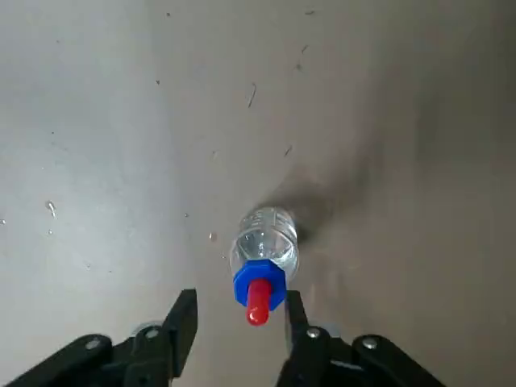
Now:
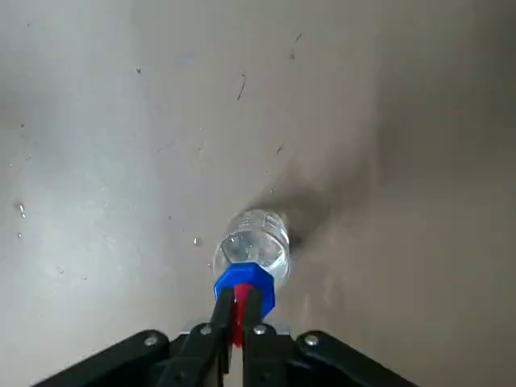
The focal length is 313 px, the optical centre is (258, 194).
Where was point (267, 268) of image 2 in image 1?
[278, 262]
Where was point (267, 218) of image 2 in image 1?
[277, 216]
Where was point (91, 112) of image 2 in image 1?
[114, 120]
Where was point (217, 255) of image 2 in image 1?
[233, 252]
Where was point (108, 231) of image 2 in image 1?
[130, 228]
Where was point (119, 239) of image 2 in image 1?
[140, 235]
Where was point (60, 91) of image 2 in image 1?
[86, 101]
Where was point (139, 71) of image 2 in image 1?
[157, 82]
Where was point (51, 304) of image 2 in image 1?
[79, 294]
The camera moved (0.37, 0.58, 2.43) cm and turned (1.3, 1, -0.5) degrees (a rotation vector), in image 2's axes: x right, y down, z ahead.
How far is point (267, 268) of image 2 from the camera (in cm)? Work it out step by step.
Same point in image 1: (278, 262)
Lens distortion: small
Corrected for the turn = (278, 262) rotated by (-1.3, -1, 0.5) degrees = (272, 270)
Disparity in x = 272 − 267 = 5 px, too small to triangulate
Depth ≈ 20.6 cm
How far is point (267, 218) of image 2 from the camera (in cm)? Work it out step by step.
Same point in image 1: (277, 216)
Lens distortion: small
Corrected for the turn = (277, 216) rotated by (-1.3, -1, 0.5) degrees = (271, 223)
Disparity in y = 223 − 218 = 5 px, too small to triangulate
Depth ≈ 25.8 cm
